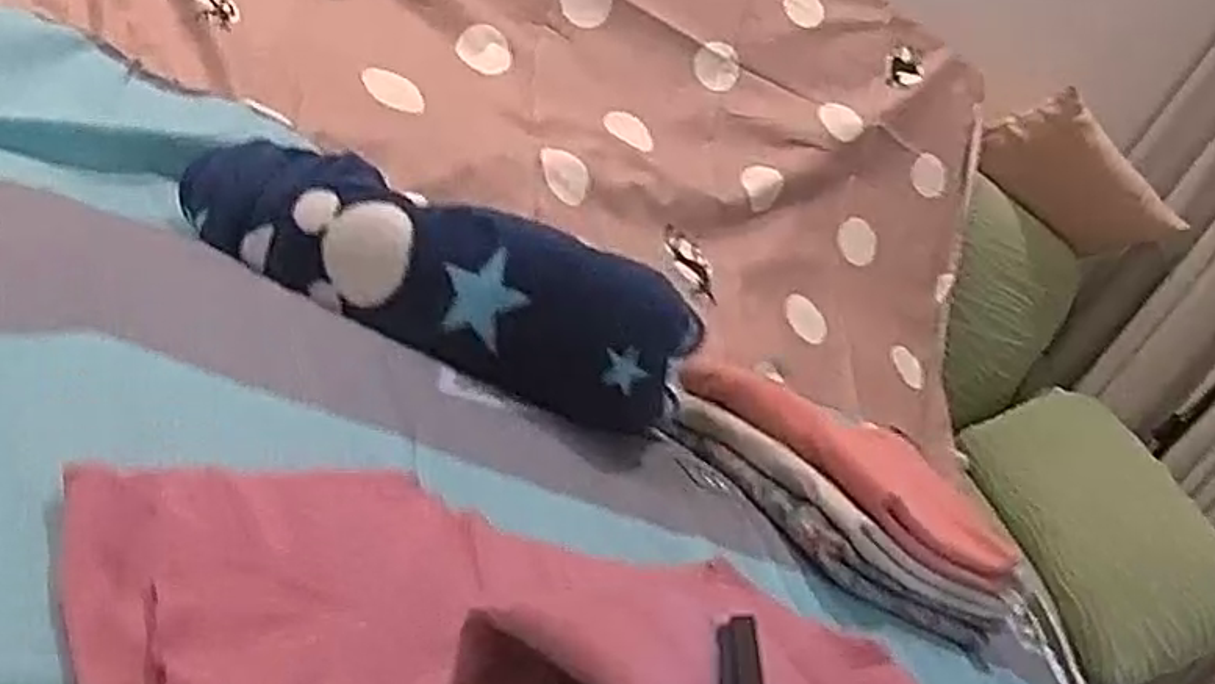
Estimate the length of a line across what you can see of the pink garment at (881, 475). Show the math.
True span ≈ 27.7 cm
Edges: (728, 363), (1015, 573)
Span in pixels = √((1015 - 728)² + (573 - 363)²) = 356 px
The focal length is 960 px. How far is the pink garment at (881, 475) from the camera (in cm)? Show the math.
Depth = focal length · true span / span in pixels = 960 · 27.7 / 356 = 74.7 cm
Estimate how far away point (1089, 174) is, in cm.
153.5
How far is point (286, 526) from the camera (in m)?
0.356
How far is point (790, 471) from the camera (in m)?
0.656
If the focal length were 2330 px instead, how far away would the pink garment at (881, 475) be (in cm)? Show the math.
Depth = focal length · true span / span in pixels = 2330 · 27.7 / 356 = 181.3 cm
